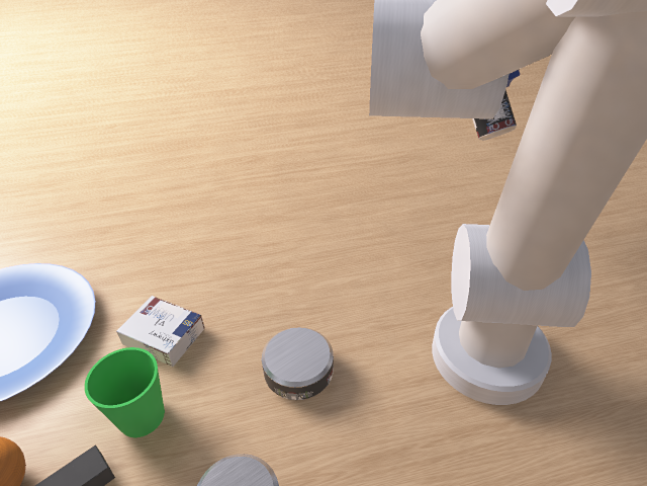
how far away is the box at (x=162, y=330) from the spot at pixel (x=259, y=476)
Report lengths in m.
0.287
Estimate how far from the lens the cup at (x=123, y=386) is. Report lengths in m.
0.553
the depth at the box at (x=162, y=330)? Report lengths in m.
0.616
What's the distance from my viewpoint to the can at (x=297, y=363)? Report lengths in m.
0.566
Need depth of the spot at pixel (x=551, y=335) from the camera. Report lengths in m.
0.633
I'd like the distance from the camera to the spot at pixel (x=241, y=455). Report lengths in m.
0.400
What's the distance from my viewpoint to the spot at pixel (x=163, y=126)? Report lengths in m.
1.087
